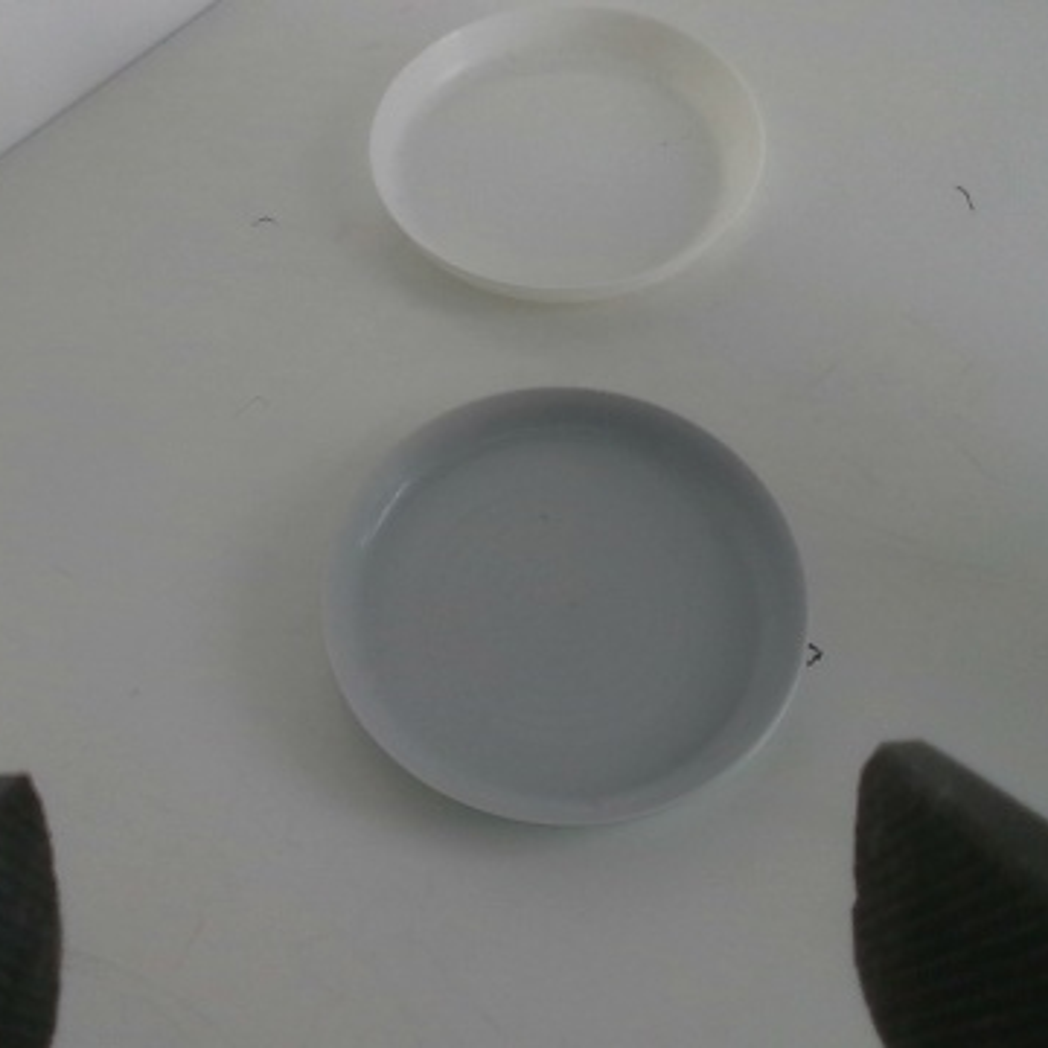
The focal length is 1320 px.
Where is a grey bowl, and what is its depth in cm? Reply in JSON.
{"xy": [566, 606], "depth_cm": 52.4}
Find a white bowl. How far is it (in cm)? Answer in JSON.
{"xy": [574, 152], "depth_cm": 67.8}
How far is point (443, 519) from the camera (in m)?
0.547
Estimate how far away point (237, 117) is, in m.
0.720
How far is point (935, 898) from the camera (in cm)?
10.3
